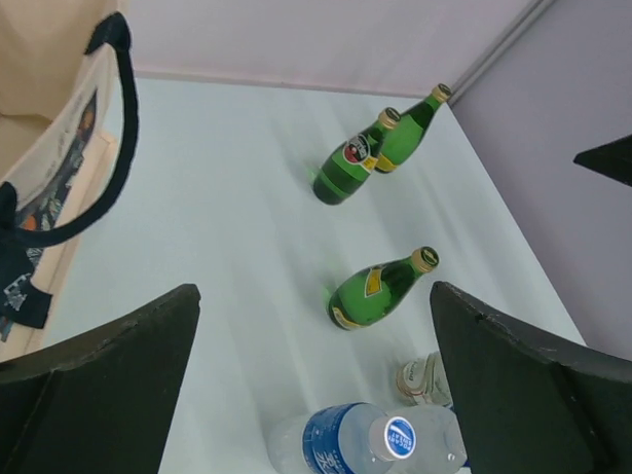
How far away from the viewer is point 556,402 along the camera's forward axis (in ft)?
0.23

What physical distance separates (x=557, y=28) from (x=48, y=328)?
1.00 meters

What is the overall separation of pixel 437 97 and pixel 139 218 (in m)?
0.47

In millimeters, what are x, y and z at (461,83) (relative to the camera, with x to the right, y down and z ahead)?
(356, -373, 976)

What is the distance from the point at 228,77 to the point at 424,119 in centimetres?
34.4

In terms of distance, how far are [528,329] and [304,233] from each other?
51.4 cm

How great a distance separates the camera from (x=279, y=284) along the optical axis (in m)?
0.55

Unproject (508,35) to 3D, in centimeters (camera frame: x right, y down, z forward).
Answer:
(41.7, -43.7, 86.7)

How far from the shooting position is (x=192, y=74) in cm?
66.1

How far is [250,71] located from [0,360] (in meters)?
0.56

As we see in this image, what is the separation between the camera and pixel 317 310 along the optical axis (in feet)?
1.82

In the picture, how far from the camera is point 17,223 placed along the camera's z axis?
274mm

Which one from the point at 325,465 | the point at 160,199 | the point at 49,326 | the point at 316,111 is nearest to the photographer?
the point at 325,465

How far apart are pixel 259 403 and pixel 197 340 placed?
0.10 m

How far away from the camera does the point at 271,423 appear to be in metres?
0.46

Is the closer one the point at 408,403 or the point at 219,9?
the point at 408,403

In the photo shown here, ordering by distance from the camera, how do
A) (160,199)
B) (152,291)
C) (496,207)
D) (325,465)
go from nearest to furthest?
1. (325,465)
2. (152,291)
3. (160,199)
4. (496,207)

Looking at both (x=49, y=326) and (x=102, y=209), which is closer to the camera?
(x=102, y=209)

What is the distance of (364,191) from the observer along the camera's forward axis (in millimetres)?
706

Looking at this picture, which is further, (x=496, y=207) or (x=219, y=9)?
(x=496, y=207)

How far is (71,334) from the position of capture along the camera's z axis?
414 mm

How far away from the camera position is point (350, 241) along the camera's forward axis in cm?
64.0

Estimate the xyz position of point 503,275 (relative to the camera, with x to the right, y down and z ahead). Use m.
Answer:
(0.360, 0.073, 0.766)
